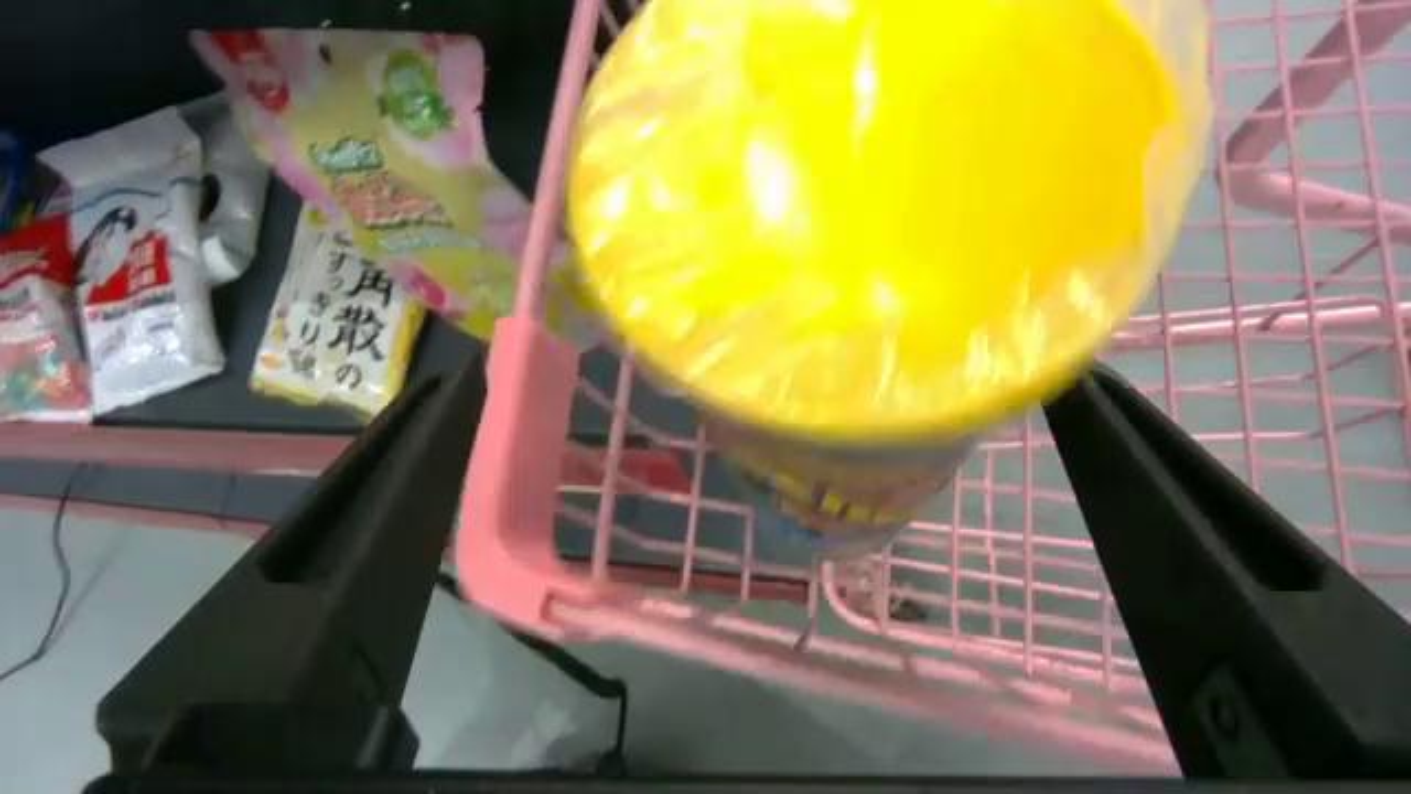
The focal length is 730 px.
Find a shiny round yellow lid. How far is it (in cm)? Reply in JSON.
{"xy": [869, 199], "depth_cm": 7.8}
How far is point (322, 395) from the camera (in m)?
0.486
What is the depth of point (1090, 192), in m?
0.074
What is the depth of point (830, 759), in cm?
82.4
